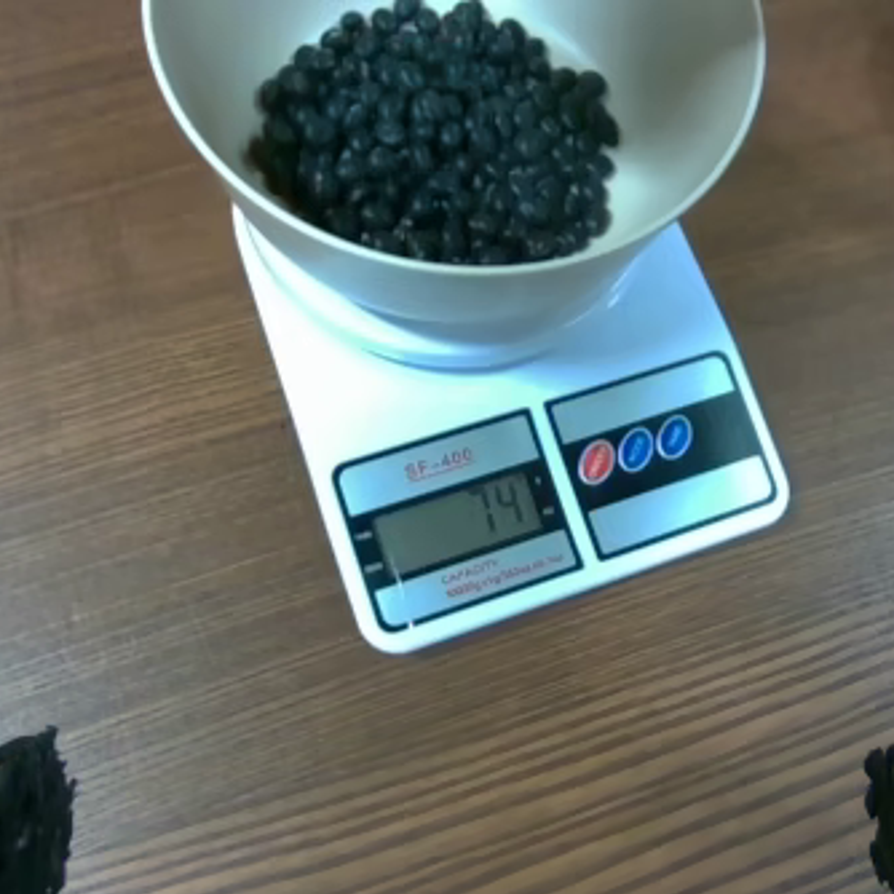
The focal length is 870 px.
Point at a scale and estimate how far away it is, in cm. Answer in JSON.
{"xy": [539, 459], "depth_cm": 28.6}
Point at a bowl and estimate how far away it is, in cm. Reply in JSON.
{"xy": [678, 54], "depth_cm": 27.8}
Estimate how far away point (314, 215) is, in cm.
26.7
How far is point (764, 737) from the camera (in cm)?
28.8
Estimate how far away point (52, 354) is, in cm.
29.9
